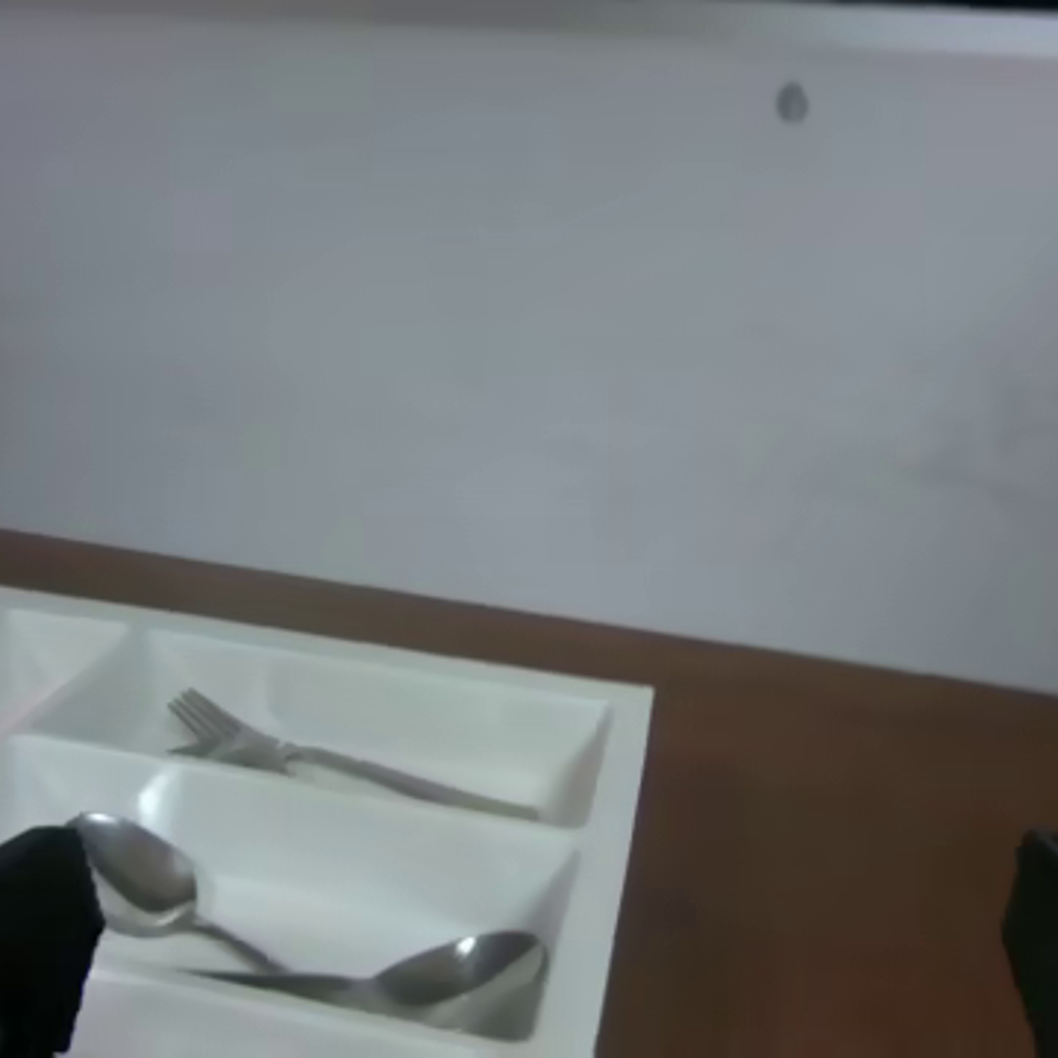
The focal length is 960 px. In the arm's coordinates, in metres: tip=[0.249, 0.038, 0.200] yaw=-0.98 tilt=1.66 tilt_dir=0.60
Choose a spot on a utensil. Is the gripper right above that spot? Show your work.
Utensil: pixel (142, 865)
Spot straight below the gripper: below the image
Offset right in the image: about -0.143 m
Offset up in the image: about 0.230 m
Image right, in the arm's axes = (cos(yaw), sin(yaw)) = (cos(-0.98), sin(-0.98)) = (0.557, -0.830)
Image up, in the arm's axes = (-sin(yaw), cos(yaw)) = (0.830, 0.557)
Move = offset right * image right + offset up * image up = -0.143 * (0.557, -0.830) + 0.230 * (0.830, 0.557) = (0.111, 0.247) m
Goal = tip + move = (0.249, 0.038) + (0.111, 0.247) = (0.360, 0.285) m
Distance to move = sqrt(0.111^2 + 0.247^2) = 0.271 m
Lined up (within 0.02 m)? 0.271 >= 0.02, so no
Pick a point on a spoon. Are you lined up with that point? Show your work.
Spoon: pixel (448, 988)
Spot straight below the gripper: below the image
Offset right in the image: about -0.018 m
Offset up in the image: about 0.177 m
Image right, in the arm's axes = (cos(yaw), sin(yaw)) = (cos(-0.98), sin(-0.98)) = (0.557, -0.830)
Image up, in the arm's axes = (-sin(yaw), cos(yaw)) = (0.830, 0.557)
Move = offset right * image right + offset up * image up = -0.018 * (0.557, -0.830) + 0.177 * (0.830, 0.557) = (0.137, 0.114) m
Goal = tip + move = (0.249, 0.038) + (0.137, 0.114) = (0.386, 0.152) m
Distance to move = sqrt(0.137^2 + 0.114^2) = 0.178 m
Lined up (within 0.02 m)? 0.178 >= 0.02, so no
